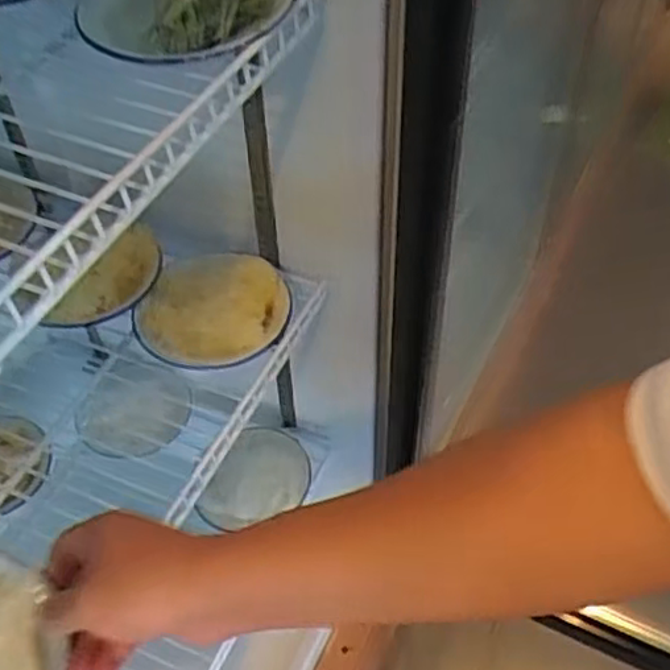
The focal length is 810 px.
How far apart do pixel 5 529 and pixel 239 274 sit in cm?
43.2

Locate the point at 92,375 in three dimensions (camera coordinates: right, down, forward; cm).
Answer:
(-30.0, 5.0, 101.7)

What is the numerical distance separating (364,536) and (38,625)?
0.22 metres

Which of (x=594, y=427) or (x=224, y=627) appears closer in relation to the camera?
(x=594, y=427)

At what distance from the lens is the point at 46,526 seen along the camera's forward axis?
91.6 cm

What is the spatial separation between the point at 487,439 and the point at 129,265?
0.40 meters

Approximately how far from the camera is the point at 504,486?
41.4 cm

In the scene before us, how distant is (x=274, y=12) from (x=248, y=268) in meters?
0.26

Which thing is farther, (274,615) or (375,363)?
(375,363)

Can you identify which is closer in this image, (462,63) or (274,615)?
(274,615)

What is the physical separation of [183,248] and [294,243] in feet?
0.40

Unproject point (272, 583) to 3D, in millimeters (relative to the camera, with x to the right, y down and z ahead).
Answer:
(-34, 134, 436)

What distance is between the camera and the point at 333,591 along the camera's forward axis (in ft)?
1.43

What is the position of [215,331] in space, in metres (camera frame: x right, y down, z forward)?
(-0.097, -0.003, 0.661)

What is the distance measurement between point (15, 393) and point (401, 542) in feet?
2.43

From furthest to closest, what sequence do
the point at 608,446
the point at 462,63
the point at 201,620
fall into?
the point at 462,63, the point at 201,620, the point at 608,446

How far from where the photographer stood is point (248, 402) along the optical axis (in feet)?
2.14

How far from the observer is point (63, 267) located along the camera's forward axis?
38.7 centimetres

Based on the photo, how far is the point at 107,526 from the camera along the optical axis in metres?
0.49

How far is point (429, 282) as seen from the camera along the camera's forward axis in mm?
1166

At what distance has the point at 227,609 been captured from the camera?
441 mm

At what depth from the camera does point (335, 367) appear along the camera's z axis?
2.809ft

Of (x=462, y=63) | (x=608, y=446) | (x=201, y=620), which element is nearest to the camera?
(x=608, y=446)
